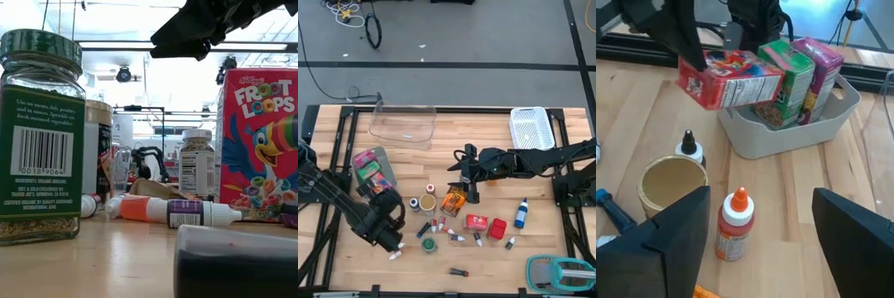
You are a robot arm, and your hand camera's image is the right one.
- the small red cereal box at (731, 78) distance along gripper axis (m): 0.201
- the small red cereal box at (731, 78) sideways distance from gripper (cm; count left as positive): 2.2
